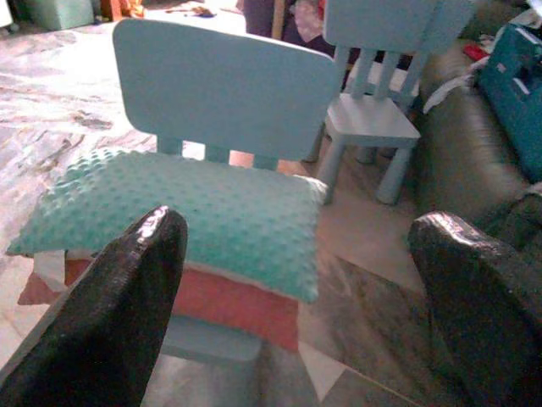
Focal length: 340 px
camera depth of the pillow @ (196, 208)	19.4in.
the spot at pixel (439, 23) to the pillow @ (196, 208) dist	45.0in.
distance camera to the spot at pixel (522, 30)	34.8in.
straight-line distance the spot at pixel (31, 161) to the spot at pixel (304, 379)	47.0in.
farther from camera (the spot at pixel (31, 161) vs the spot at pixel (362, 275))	The spot at pixel (31, 161).
